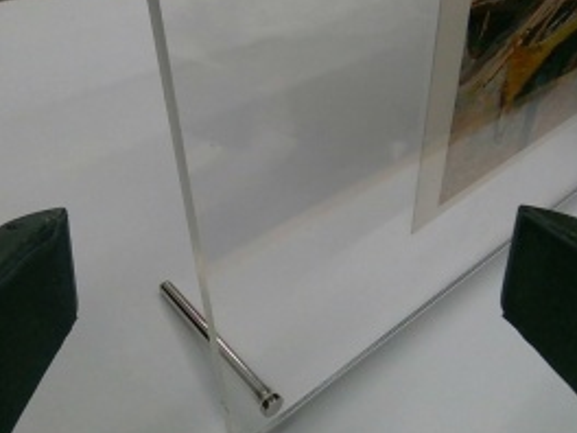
Depth estimate for the spot at pixel (368, 296), please. Reply in plain English.
Roughly 6.7 inches from the viewpoint.
Say the depth of the spot at pixel (88, 64). Reply in plain English.
Roughly 12.4 inches from the viewpoint.
depth of the spot at pixel (29, 423)
Reply in plain English.
5.9 inches, roughly.
